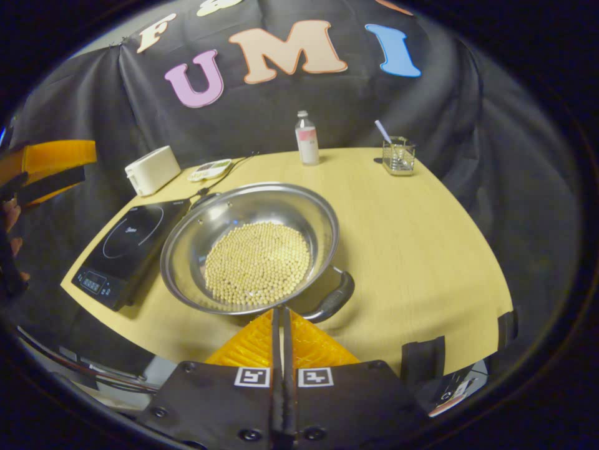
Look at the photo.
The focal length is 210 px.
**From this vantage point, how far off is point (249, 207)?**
around 38.9 cm

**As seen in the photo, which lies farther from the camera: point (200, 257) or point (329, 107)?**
point (329, 107)

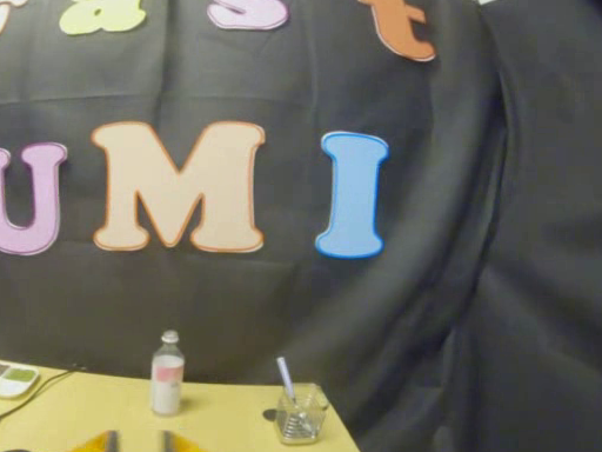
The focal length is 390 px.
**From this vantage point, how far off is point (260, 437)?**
around 59.8 cm

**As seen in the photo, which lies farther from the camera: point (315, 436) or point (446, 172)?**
point (446, 172)

